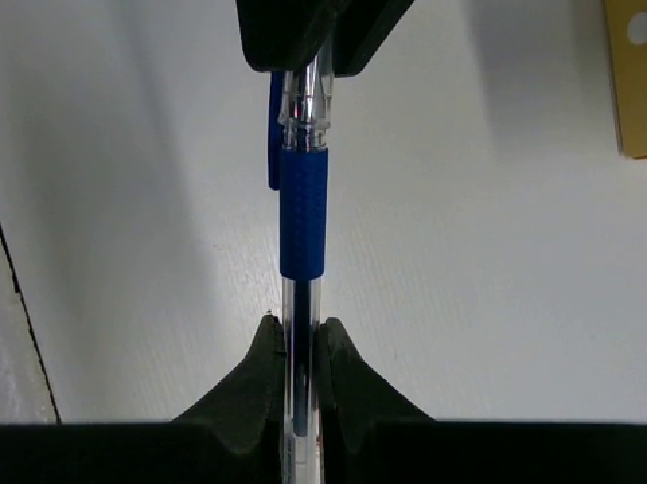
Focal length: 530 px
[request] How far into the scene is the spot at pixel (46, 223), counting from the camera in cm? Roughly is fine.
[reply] Estimated at 33 centimetres.
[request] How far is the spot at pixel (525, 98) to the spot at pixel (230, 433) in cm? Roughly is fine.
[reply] Close to 40 centimetres.
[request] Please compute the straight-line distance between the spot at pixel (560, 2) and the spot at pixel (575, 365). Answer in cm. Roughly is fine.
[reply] Looks like 29 centimetres.
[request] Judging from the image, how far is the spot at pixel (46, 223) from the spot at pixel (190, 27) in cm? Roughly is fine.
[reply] It comes to 16 centimetres.
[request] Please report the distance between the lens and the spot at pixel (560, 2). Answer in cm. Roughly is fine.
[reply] I'd estimate 41 centimetres.
